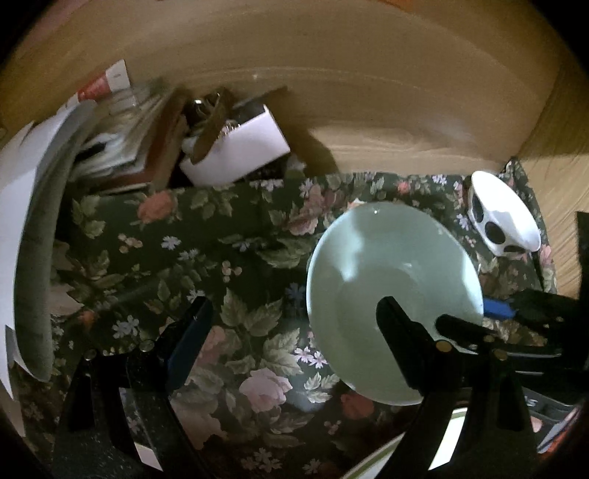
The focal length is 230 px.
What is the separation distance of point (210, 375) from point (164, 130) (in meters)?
0.172

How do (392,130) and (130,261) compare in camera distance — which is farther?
(392,130)

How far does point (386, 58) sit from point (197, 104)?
0.575ft

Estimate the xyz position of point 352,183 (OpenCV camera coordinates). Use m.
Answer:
(0.057, -0.054, 0.214)

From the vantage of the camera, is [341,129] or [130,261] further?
[341,129]

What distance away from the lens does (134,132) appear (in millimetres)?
88

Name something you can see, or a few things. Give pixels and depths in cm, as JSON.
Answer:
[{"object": "floral cloth", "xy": [235, 265], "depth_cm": 18.2}, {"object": "pale green bowl", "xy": [386, 265], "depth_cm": 17.5}, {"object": "white box", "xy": [239, 147], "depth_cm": 13.4}, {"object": "wooden wall", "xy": [368, 92], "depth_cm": 17.7}]

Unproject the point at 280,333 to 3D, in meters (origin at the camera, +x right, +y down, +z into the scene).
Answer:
(-0.010, 0.070, 0.155)

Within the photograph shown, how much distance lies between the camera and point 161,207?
103 millimetres

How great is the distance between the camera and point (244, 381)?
13.5 centimetres

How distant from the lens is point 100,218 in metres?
0.085

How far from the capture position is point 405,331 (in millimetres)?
74

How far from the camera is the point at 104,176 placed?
0.271 ft

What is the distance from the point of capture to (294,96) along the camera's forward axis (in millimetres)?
176

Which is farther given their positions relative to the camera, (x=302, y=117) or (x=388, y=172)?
(x=388, y=172)

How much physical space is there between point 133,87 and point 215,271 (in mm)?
179

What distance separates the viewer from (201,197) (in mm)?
115

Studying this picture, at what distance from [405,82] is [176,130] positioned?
8.38 inches
